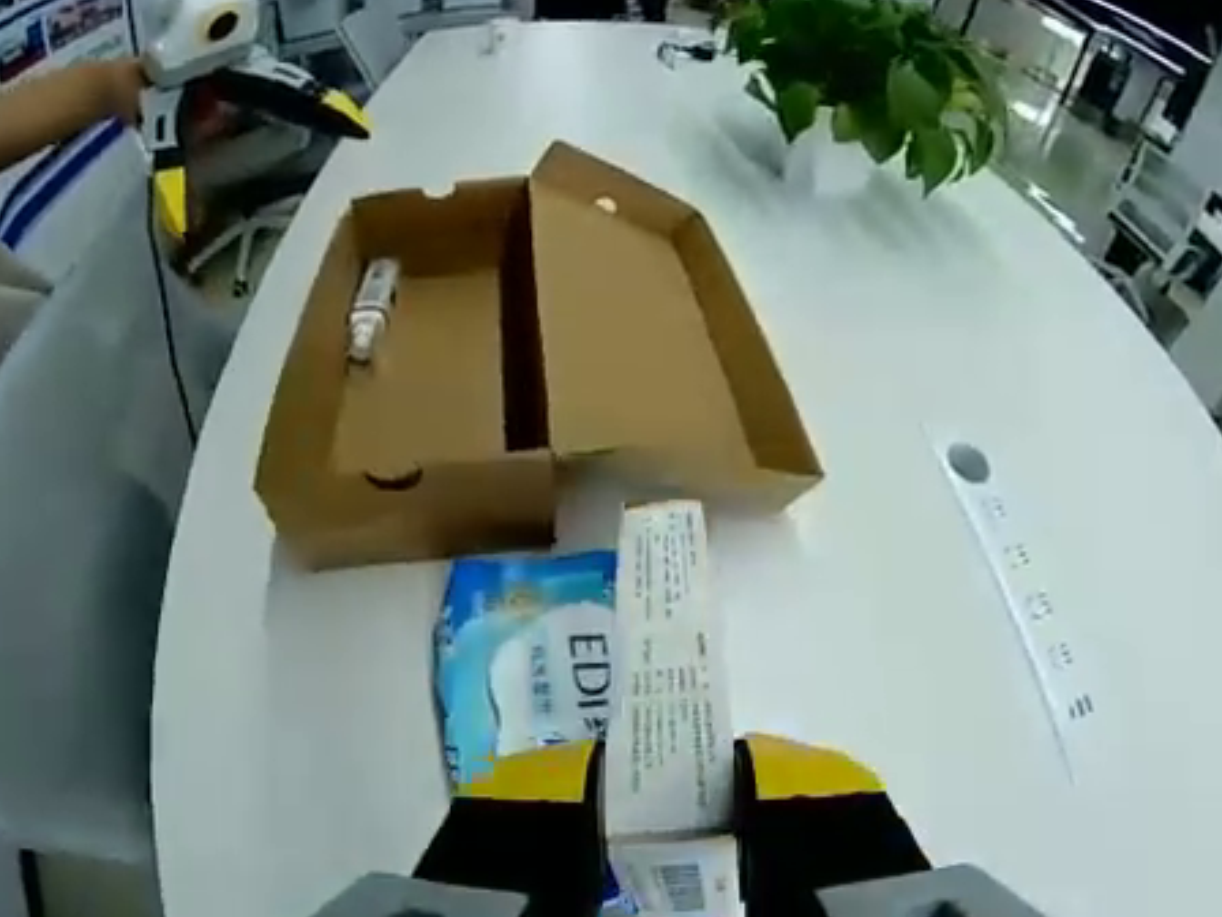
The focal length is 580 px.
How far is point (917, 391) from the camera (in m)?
0.453
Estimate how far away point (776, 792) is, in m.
0.086
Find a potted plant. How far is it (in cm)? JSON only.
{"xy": [860, 64], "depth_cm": 46.8}
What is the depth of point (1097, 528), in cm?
39.8
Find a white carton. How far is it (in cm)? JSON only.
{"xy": [672, 738], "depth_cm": 11.4}
